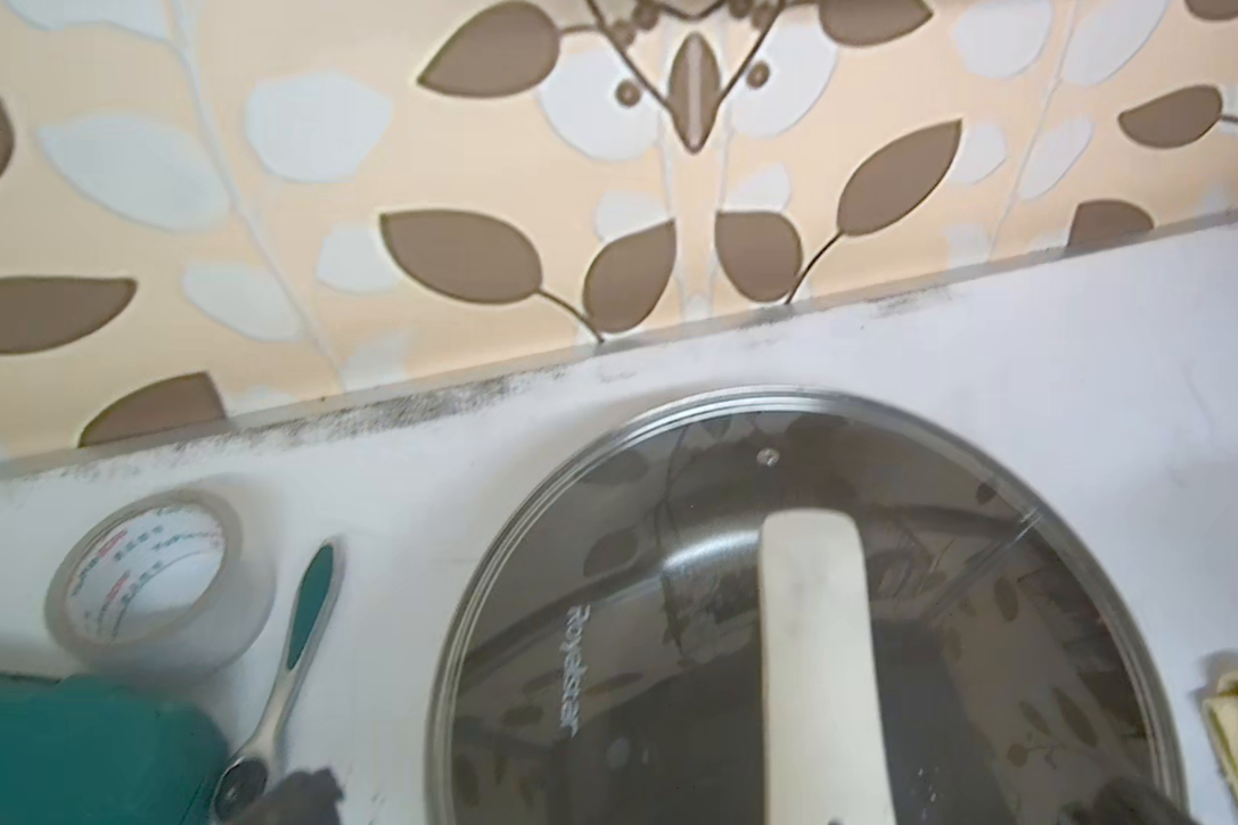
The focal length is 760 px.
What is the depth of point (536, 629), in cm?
36.4
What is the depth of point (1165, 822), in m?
0.078
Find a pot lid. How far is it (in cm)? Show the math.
Pixel: (595, 769)
Edges: (431, 727), (1170, 727)
Size in pixels = 1170 − 431 = 739 px
Physical size ≈ 31.2 cm
Depth = focal length × physical size / size in pixels = 760 × 31.2 / 739 = 32.1 cm
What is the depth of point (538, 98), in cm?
47.5
